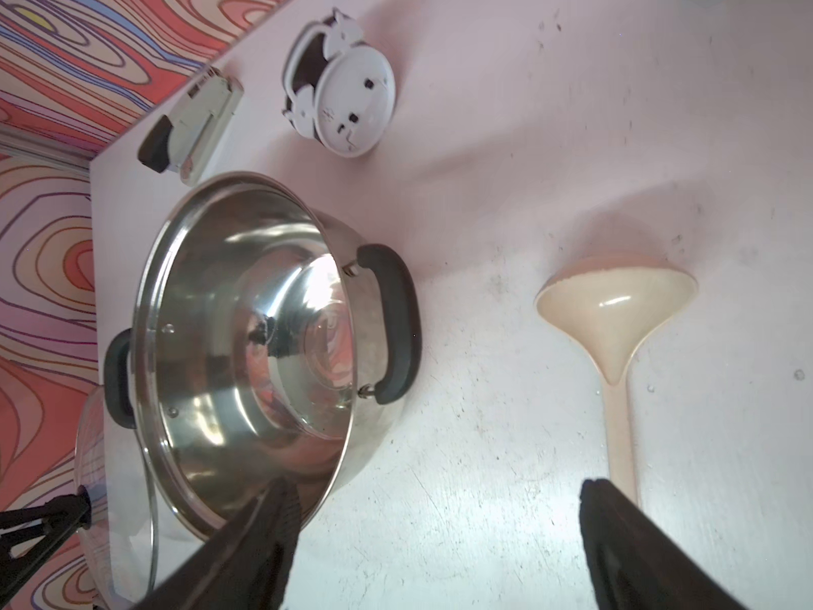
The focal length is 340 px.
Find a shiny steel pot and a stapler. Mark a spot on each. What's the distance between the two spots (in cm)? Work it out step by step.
Shiny steel pot: pixel (270, 346), depth ≈ 40.1 cm
Stapler: pixel (179, 145), depth ≈ 44.1 cm
Offset in the image plane ≈ 27.5 cm
Depth offset = 44.1 − 40.1 = 4.0 cm
Straight-line distance = √(offset in the image plane² + depth offset²) = √(27.5² + 4.0²) = 27.8 cm
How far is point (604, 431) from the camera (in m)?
0.25
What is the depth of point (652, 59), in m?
0.25
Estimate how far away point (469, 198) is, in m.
0.30
